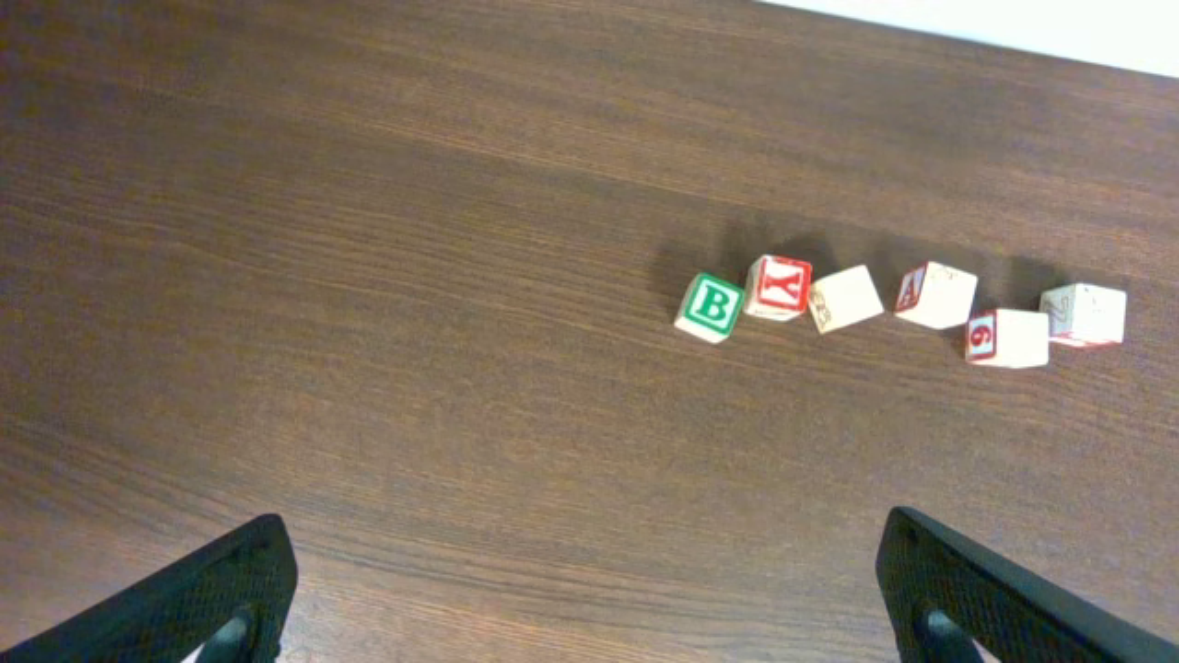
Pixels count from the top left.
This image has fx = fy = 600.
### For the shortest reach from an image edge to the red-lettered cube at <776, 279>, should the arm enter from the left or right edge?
right

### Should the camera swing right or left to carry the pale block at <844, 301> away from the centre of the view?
left

